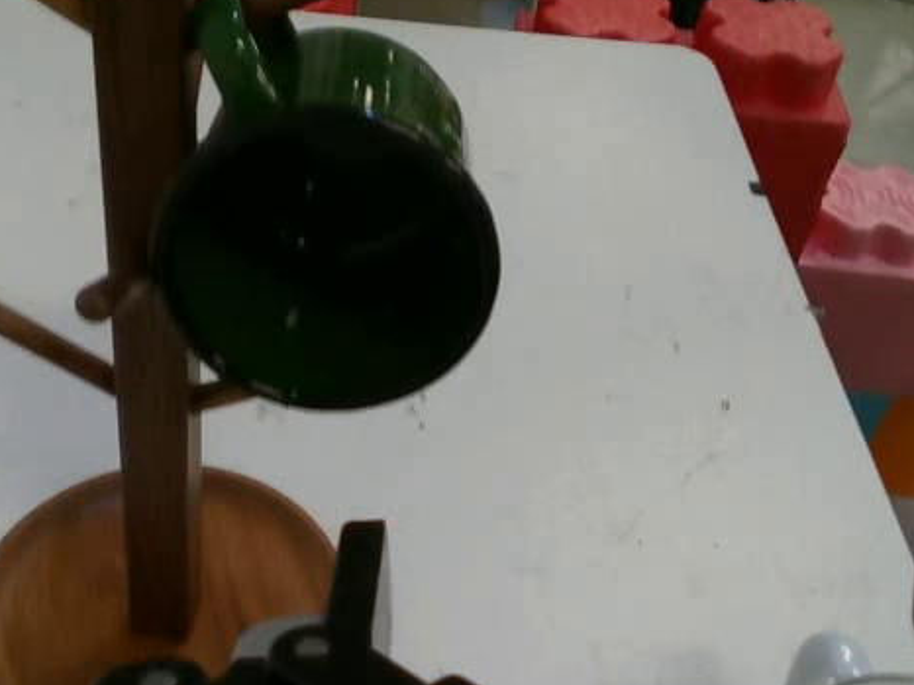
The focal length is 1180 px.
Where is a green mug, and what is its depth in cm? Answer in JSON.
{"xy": [326, 254], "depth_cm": 38.4}
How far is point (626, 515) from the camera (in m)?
0.566
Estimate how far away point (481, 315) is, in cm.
31.6
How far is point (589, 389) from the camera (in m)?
0.628
